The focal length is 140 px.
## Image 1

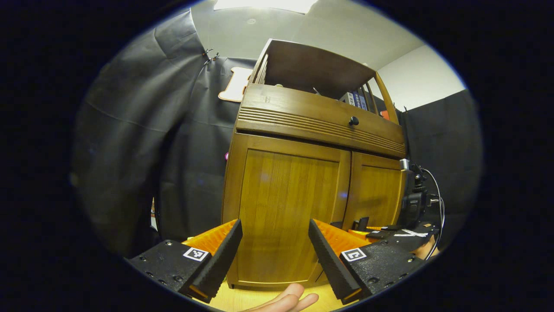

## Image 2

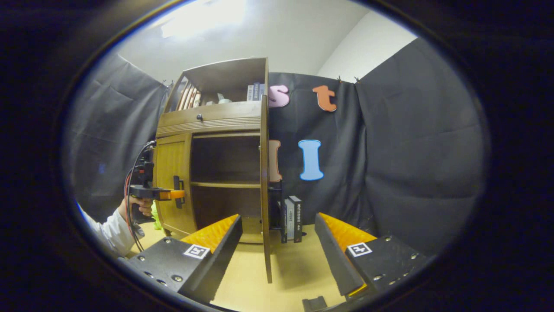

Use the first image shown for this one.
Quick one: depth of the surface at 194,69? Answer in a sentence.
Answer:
I'd say 53.6 cm.
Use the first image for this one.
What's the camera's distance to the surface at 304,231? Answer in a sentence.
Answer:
The surface at 304,231 sits about 25.8 cm away.
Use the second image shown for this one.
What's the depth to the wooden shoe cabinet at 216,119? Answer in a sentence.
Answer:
It's about 51.2 cm away.
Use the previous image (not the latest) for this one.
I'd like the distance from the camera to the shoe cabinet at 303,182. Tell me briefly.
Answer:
Roughly 27.4 cm.
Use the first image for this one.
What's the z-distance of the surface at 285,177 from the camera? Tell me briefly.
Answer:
Looks like 27.0 cm.
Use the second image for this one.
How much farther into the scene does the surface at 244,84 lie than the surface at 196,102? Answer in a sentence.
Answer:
Depth difference is 11.7 cm.
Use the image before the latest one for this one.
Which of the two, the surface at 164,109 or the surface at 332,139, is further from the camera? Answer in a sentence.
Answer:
The surface at 164,109 sits farther back.
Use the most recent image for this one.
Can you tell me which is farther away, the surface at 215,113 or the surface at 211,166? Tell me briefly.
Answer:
The surface at 211,166.
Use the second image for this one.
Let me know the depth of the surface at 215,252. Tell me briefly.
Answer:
Estimated at 6.9 cm.
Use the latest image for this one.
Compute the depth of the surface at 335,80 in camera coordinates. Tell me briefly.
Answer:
Estimated at 105.8 cm.
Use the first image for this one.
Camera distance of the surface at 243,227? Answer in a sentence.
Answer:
The surface at 243,227 sits about 24.1 cm away.
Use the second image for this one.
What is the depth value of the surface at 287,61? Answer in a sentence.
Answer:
I'd say 189.7 cm.
